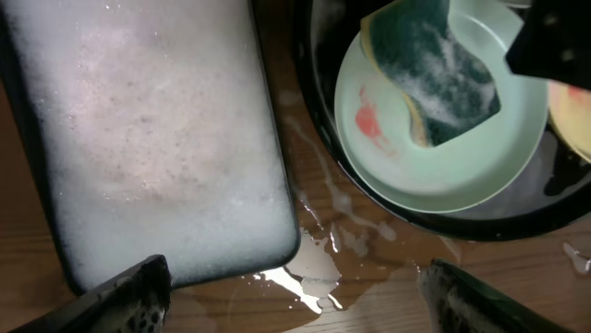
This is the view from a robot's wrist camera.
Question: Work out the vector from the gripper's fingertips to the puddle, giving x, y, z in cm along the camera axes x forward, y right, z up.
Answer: (18.8, 1.6, -6.2)

